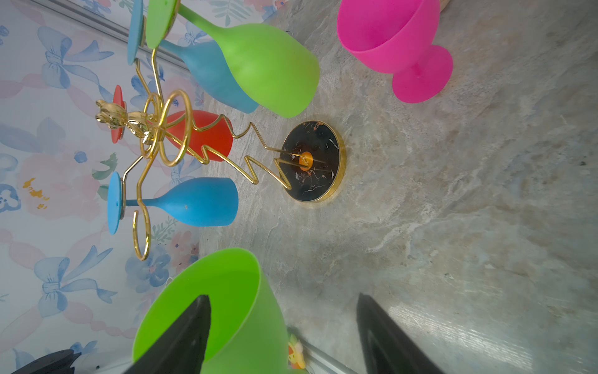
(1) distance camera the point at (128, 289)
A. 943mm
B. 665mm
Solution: B. 665mm
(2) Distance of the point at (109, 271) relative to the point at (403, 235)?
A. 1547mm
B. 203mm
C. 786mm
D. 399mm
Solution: C. 786mm
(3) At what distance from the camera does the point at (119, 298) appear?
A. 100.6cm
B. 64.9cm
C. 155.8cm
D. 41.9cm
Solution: B. 64.9cm
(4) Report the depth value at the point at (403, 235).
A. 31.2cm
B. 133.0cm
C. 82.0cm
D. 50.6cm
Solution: A. 31.2cm
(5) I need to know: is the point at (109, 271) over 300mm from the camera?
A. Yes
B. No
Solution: A. Yes
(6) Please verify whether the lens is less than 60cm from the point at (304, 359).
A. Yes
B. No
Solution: A. Yes
